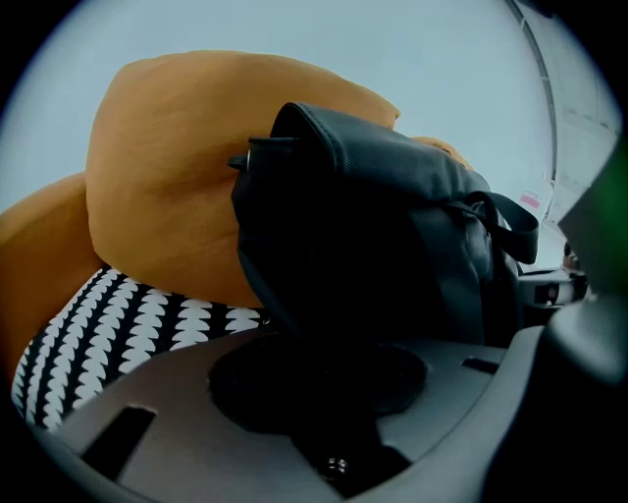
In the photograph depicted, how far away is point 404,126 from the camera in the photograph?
0.974 feet

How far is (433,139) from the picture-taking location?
0.782ft

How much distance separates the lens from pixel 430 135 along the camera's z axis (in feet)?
1.012
